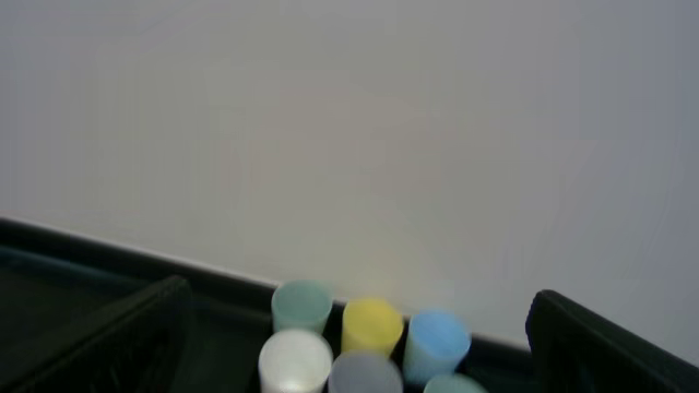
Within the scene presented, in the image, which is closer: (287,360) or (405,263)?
(287,360)

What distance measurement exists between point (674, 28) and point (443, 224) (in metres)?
0.289

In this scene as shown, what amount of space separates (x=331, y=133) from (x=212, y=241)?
0.242 metres

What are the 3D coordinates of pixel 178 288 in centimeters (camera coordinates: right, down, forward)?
(-4.2, 2.4, 9.1)

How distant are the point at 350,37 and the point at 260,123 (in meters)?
0.146

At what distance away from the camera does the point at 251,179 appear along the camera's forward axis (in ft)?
1.512

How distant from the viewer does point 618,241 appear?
1.342 feet

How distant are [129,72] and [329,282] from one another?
0.374 m

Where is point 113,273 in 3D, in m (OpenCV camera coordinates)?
(-0.367, 0.122, 0.564)

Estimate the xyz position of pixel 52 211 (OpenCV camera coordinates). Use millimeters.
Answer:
(-451, 22, 548)

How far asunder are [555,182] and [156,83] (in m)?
0.491

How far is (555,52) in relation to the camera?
35.5 centimetres

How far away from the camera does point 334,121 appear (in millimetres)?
415

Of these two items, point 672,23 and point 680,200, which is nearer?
point 672,23

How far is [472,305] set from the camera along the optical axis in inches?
18.50

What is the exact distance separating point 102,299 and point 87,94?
0.294m

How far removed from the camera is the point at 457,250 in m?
0.440

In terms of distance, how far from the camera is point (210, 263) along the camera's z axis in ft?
1.736

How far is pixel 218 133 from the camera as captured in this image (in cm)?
44.8

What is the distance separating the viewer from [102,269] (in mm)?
566

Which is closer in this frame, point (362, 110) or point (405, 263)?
point (362, 110)
